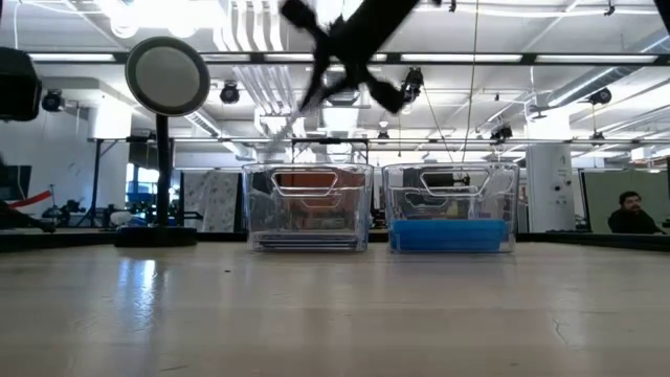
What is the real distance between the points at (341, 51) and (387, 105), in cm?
8.3
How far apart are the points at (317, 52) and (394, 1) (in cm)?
10.0
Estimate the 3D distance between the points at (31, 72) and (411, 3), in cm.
36.6
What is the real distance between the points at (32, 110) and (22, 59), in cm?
4.0
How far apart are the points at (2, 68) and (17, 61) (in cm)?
1.6
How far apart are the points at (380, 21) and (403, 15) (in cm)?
3.3
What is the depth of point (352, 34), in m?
0.39
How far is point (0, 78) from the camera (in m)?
0.25
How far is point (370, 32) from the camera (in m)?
0.39
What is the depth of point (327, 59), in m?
0.39
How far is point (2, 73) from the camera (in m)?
0.25
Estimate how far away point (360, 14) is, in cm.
38.2
